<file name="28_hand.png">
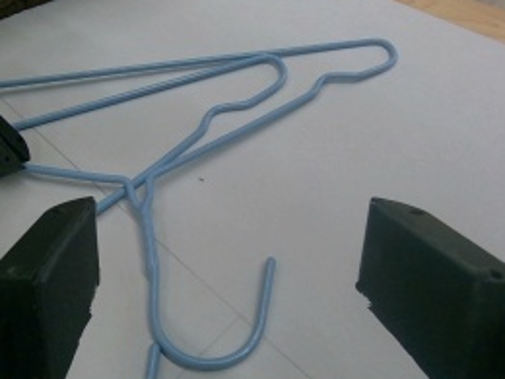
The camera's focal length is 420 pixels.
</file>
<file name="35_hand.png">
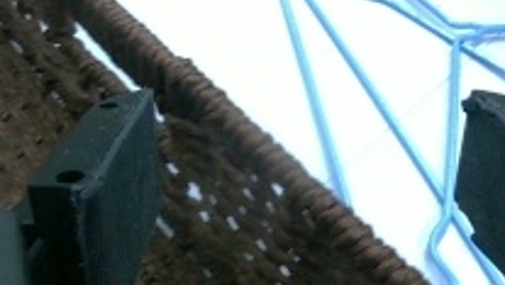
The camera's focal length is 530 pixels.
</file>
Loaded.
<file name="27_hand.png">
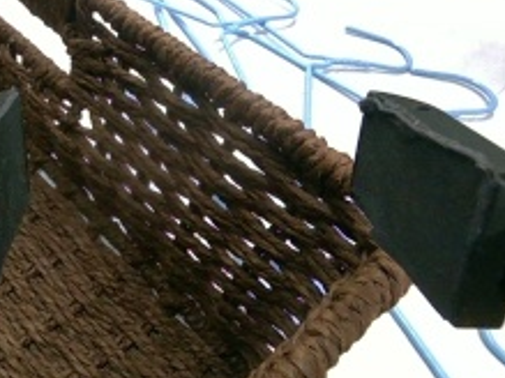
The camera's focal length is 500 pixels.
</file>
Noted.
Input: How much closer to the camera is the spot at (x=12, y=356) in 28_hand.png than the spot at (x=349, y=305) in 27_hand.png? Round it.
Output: 0.04 m.
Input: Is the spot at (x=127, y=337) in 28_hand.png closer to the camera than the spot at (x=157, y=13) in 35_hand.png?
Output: Yes.
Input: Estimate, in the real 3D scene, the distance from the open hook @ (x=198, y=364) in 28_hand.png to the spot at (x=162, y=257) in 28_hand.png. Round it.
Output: 0.05 m.
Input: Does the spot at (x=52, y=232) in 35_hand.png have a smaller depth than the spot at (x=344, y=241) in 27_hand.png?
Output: Yes.
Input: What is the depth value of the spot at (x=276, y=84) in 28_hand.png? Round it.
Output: 0.28 m.
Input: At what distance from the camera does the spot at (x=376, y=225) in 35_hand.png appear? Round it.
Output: 0.26 m.
